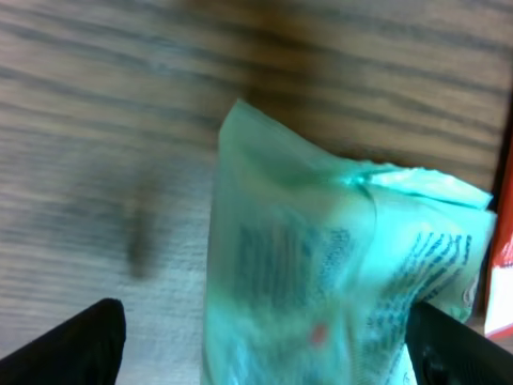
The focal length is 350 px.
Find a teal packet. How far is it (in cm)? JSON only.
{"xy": [351, 239], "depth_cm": 8.7}
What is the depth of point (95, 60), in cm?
7.9
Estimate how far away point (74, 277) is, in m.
0.10
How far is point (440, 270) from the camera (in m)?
0.09
